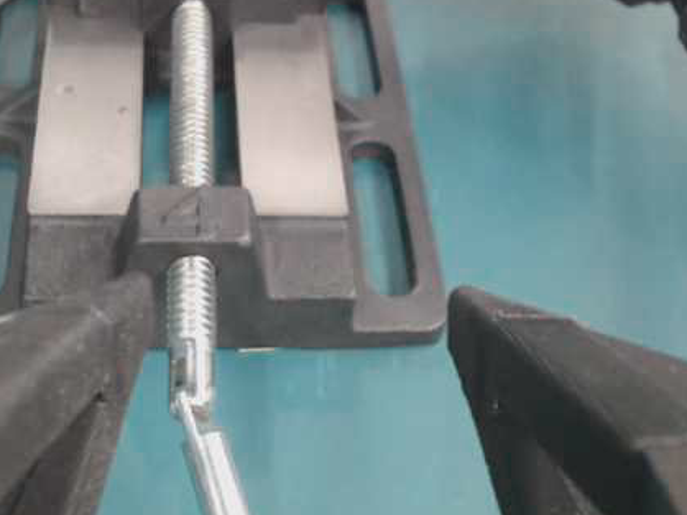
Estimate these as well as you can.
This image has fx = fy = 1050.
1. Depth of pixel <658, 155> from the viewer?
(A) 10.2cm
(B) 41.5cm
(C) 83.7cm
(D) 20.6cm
(B) 41.5cm
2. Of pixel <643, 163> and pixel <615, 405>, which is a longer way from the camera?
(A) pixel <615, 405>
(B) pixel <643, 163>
(B) pixel <643, 163>
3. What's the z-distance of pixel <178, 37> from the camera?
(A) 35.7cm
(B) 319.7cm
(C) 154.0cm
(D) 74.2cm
(A) 35.7cm
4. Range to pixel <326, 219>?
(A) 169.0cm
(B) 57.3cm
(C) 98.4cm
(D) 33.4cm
(D) 33.4cm
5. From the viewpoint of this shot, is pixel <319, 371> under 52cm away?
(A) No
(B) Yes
(B) Yes
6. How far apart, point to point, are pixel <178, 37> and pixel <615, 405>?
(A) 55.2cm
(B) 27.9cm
(B) 27.9cm
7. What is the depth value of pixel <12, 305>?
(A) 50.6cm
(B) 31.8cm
(B) 31.8cm
